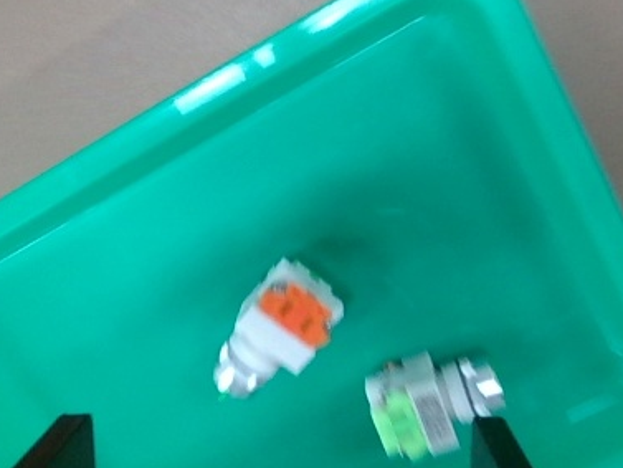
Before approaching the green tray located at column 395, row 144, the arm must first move 42 millimeters right and 71 millimeters up.
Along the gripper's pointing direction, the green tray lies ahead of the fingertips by 135 millimeters.
